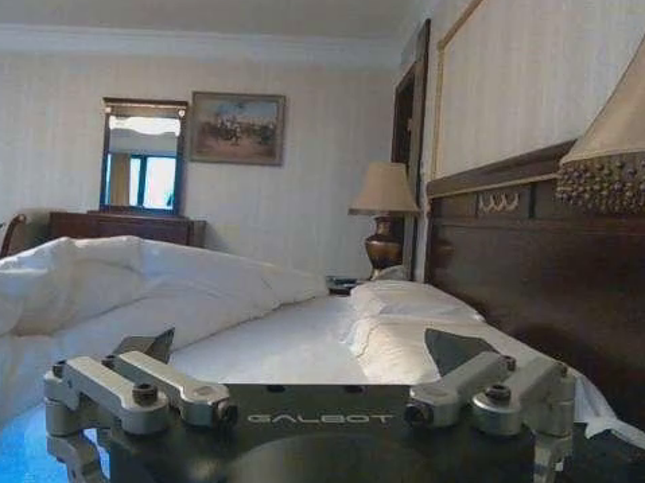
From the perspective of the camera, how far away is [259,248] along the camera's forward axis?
4.368 meters

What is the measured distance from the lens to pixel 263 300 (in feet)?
6.235

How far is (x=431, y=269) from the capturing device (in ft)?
8.670

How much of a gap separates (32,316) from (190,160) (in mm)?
3439

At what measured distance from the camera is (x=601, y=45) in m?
1.287

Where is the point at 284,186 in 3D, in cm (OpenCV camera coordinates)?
(-31.7, -45.9, 435.7)

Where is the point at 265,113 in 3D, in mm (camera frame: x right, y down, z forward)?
(-473, -1064, 4325)

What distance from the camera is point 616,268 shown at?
1.104 m

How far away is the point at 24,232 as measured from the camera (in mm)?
3715

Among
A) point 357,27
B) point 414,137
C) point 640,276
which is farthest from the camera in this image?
point 357,27

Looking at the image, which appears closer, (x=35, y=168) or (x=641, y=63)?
(x=641, y=63)

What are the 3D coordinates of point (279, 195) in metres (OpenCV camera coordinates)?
(-0.362, -0.382, 4.359)

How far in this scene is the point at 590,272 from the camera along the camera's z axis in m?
1.201

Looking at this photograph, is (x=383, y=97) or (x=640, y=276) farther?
(x=383, y=97)

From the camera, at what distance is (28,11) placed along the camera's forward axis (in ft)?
12.642

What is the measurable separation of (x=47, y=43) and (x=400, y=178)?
3287mm

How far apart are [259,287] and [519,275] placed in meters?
0.836

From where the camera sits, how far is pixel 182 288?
4.889 feet

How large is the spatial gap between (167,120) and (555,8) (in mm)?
3380

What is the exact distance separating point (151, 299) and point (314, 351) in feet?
1.555

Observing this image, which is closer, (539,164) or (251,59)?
(539,164)

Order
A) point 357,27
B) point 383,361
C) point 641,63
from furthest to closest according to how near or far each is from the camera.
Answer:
point 357,27 → point 383,361 → point 641,63

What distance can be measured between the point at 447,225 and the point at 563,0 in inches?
42.40
